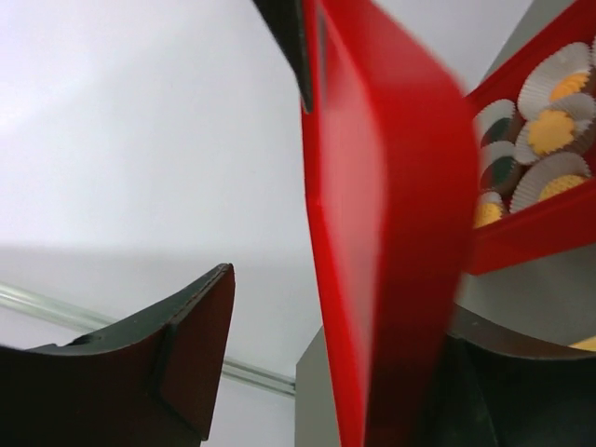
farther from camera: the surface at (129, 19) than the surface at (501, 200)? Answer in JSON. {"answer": true}
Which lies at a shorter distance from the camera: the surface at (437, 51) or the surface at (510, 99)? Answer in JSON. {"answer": "surface at (510, 99)"}
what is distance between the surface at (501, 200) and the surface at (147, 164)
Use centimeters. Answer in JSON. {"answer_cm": 52.0}
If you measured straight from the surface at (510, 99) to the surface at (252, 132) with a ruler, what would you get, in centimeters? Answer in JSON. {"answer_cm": 35.9}
